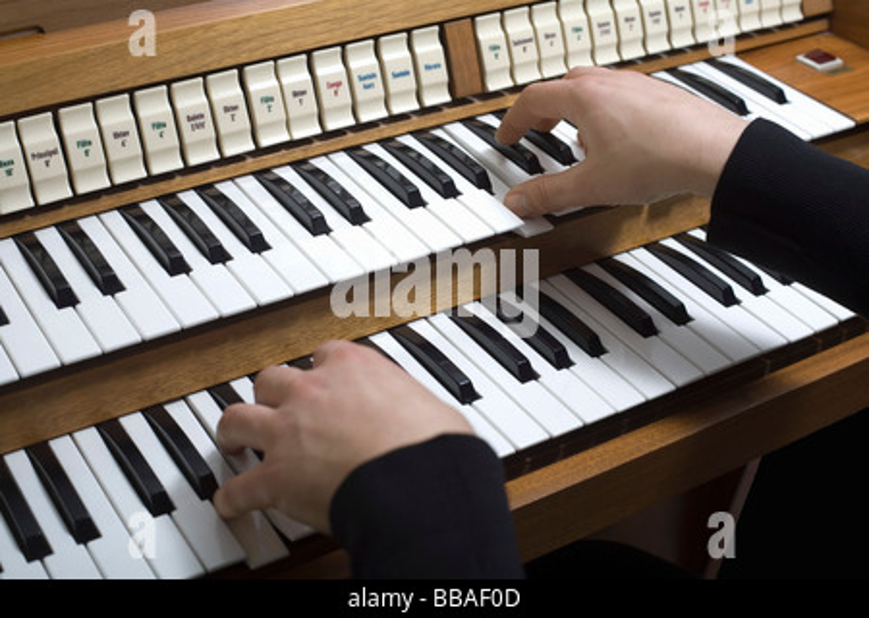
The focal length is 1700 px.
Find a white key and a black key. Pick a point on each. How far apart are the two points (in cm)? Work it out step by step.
White key: at (246, 524), depth ~ 90.8 cm
Black key: at (62, 493), depth ~ 91.5 cm
Offset across the image ~ 10.1 cm
Depth offset = 91.5 - 90.8 = 0.7 cm
Total distance = sqrt(offset across the image**2 + depth offset**2) = sqrt(10.1**2 + 0.7**2) = 10.1 cm
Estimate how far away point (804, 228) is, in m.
0.981
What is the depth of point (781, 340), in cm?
104.4
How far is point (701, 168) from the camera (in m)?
0.996
